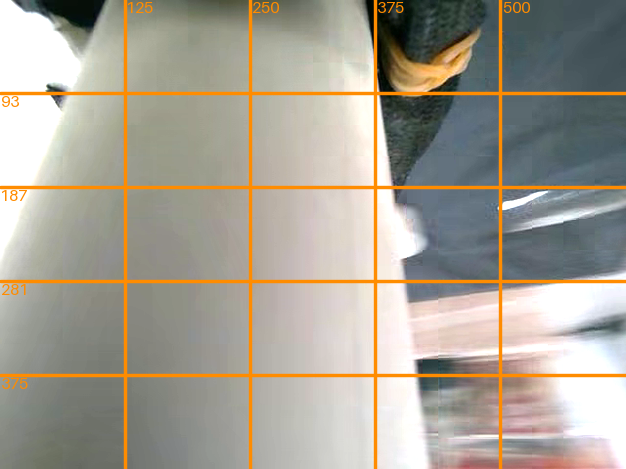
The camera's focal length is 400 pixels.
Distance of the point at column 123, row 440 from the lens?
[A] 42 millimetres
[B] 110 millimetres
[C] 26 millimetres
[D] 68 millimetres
[A] 42 millimetres
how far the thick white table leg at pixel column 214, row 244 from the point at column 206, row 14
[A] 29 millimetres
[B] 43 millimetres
[B] 43 millimetres
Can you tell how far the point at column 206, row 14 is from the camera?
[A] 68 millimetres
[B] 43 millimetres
[A] 68 millimetres
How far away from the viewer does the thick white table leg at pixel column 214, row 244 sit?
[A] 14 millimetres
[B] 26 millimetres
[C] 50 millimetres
[C] 50 millimetres
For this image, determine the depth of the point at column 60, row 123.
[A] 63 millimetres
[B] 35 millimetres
[A] 63 millimetres
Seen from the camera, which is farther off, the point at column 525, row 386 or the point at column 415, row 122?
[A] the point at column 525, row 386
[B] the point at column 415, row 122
[A] the point at column 525, row 386
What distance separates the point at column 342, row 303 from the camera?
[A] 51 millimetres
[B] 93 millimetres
[A] 51 millimetres
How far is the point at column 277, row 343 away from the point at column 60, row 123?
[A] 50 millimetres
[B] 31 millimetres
[A] 50 millimetres
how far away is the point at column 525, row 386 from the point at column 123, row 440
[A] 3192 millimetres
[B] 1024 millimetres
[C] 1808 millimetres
[B] 1024 millimetres
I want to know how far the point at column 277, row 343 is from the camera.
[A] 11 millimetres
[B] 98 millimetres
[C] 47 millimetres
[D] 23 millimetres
[C] 47 millimetres
